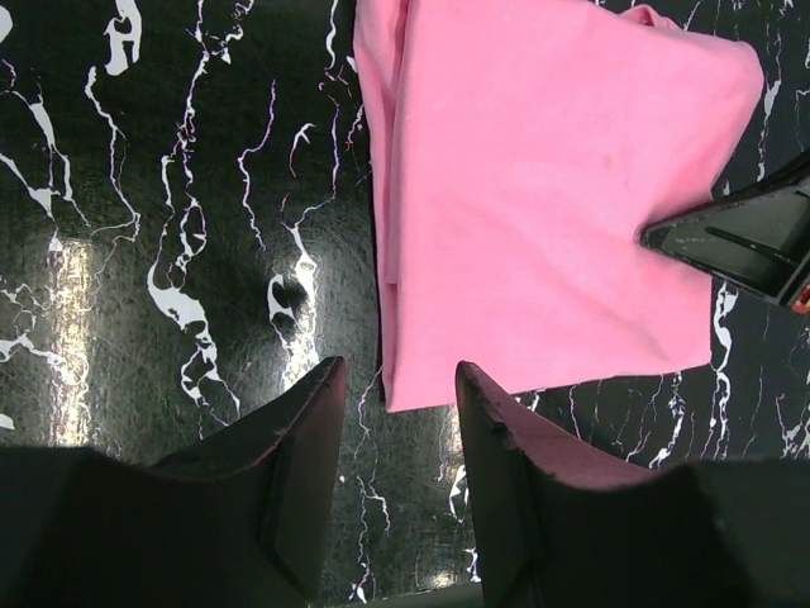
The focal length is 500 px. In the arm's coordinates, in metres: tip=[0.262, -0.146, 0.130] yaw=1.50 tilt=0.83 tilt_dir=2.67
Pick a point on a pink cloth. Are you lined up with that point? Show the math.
Pink cloth: at (541, 127)
Where the gripper would land if lowered vertically: (313, 319)
Error right in the picture ≈ 0.119 m
Error up in the picture ≈ 0.104 m
Picture right, in the arm's axes = (cos(yaw), sin(yaw)) = (cos(1.50), sin(1.50)) = (0.071, 0.997)
Picture up, in the arm's axes = (-sin(yaw), cos(yaw)) = (-0.997, 0.071)
Move = error right × picture right + error up × picture up = 0.119 × (0.071, 0.997) + 0.104 × (-0.997, 0.071) = (-0.095, 0.126) m
Goal = tip + move = (0.262, -0.146) + (-0.095, 0.126) = (0.167, -0.020) m
Length of the move = √((-0.095)² + 0.126²) = 0.158 m
Lined up (within 0.02 m)? 0.158 ≥ 0.02, so no
